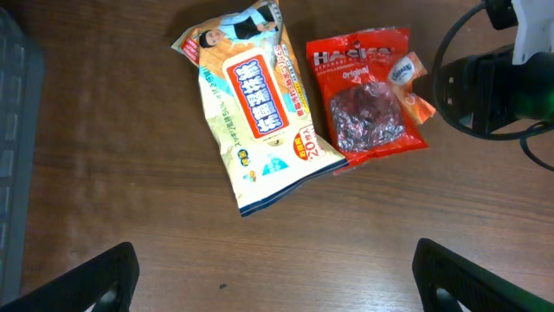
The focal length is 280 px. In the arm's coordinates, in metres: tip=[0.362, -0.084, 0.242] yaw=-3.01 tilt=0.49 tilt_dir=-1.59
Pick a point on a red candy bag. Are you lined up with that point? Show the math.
Red candy bag: pixel (352, 59)
Going straight down, the gripper lands at: (260, 191)
Offset right in the picture ≈ 0.104 m
Offset up in the picture ≈ 0.153 m
Picture right, in the arm's axes = (cos(yaw), sin(yaw)) = (cos(-3.01), sin(-3.01)) = (-0.991, -0.131)
Picture up, in the arm's axes = (-sin(yaw), cos(yaw)) = (0.131, -0.991)
Move = offset right · picture right + offset up · picture up = 0.104 · (-0.991, -0.131) + 0.153 · (0.131, -0.991) = (-0.083, -0.165) m
New position = tip + move = (0.362, -0.084) + (-0.083, -0.165) = (0.279, -0.249) m
Distance to move = √((-0.083)² + (-0.165)²) = 0.185 m
Lined up (within 0.02 m)? 0.185 ≥ 0.02, so no
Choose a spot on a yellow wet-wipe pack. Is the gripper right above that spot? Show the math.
Yellow wet-wipe pack: pixel (275, 154)
Going straight down, the gripper lands at: (260, 191)
Offset right in the picture ≈ 0.018 m
Offset up in the picture ≈ 0.043 m
Picture right, in the arm's axes = (cos(yaw), sin(yaw)) = (cos(-3.01), sin(-3.01)) = (-0.991, -0.131)
Picture up, in the arm's axes = (-sin(yaw), cos(yaw)) = (0.131, -0.991)
Move = offset right · picture right + offset up · picture up = 0.018 · (-0.991, -0.131) + 0.043 · (0.131, -0.991) = (-0.012, -0.045) m
New position = tip + move = (0.362, -0.084) + (-0.012, -0.045) = (0.350, -0.129) m
Distance to move = √((-0.012)² + (-0.045)²) = 0.047 m
Lined up (within 0.02 m)? 0.047 ≥ 0.02, so no
